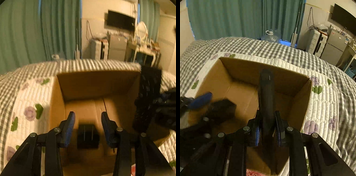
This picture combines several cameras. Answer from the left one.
Q: Depth check: is the point at (x=111, y=162) in front of the point at (x=16, y=79) from the camera's point of view?
(a) No
(b) Yes
A: b
Q: whats closer to the camera the open cardboard box at pixel (x=97, y=83) or the point at (x=38, y=56)
(a) the point at (x=38, y=56)
(b) the open cardboard box at pixel (x=97, y=83)
A: b
Q: Let me know how far beyond the point at (x=106, y=122) the point at (x=71, y=81) sits along the viewing direction.
(a) 5.3 centimetres
(b) 9.8 centimetres
A: b
Q: From the camera's viewpoint, is the point at (x=22, y=104) closer in than the point at (x=24, y=74)?
(a) Yes
(b) No
A: a
Q: In three-dimensional space, how far apart are the point at (x=22, y=104) and the open cardboard box at pixel (x=97, y=83)?
(a) 148.7 centimetres
(b) 24.1 centimetres
(c) 44.3 centimetres
(d) 81.1 centimetres
A: b
Q: Now find how far the point at (x=24, y=74) is from the point at (x=106, y=122).
(a) 89.7 centimetres
(b) 41.7 centimetres
(c) 131.5 centimetres
(d) 61.2 centimetres
A: b
Q: The point at (x=16, y=79) to the point at (x=38, y=56), how far?
(a) 68.8 centimetres
(b) 32.8 centimetres
(c) 144.4 centimetres
(d) 15.6 centimetres
A: c
